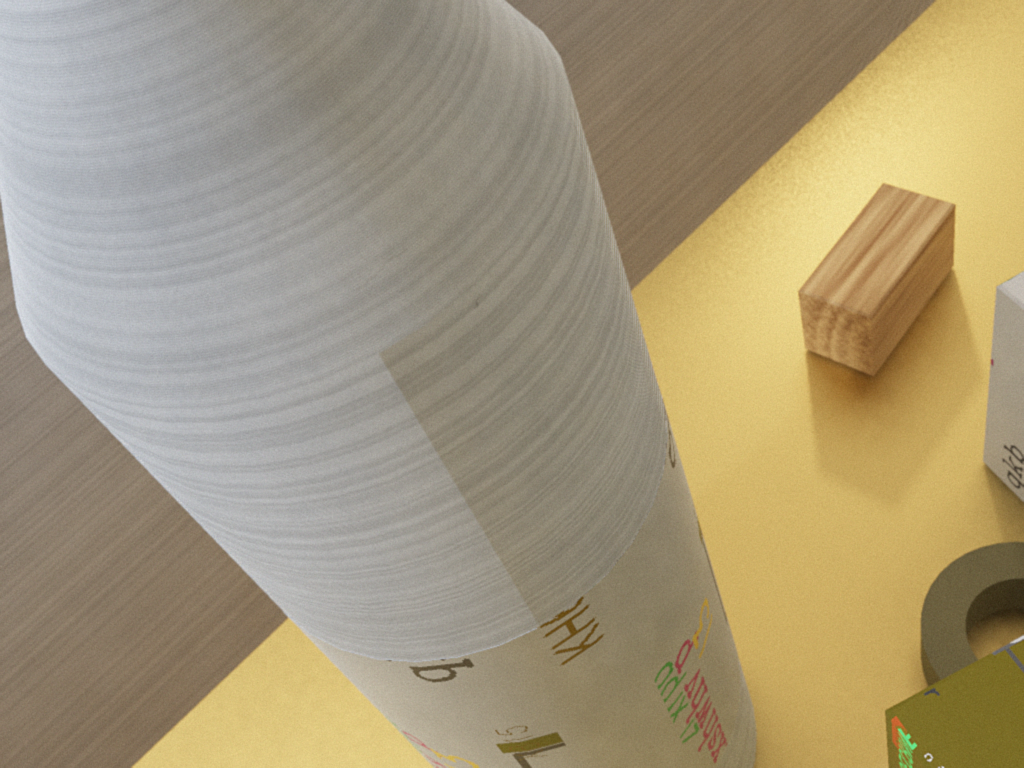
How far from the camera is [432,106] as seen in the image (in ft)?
0.447

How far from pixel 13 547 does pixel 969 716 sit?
1.783 feet

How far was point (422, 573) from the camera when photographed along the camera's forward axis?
0.175 m

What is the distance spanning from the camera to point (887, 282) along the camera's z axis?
37.4 centimetres

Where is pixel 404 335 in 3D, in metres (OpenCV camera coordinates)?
(-0.013, -0.006, 0.138)

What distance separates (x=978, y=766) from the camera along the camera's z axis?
16.9 cm

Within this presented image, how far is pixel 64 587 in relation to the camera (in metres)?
0.634

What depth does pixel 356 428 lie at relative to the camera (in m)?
0.146

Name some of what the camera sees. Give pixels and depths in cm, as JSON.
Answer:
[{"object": "block", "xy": [878, 277], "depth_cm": 37.7}]

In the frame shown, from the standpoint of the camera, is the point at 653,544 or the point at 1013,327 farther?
the point at 1013,327

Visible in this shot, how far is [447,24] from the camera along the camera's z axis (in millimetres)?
141

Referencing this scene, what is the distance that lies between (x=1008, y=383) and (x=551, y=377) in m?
0.208

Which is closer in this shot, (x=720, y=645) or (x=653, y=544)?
(x=653, y=544)

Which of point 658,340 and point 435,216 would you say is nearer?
point 435,216

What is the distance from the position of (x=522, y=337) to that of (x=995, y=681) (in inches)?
3.71

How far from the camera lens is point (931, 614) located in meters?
0.317

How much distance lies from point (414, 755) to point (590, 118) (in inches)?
19.65

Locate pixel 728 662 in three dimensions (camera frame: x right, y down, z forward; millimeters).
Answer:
(54, 69, 279)
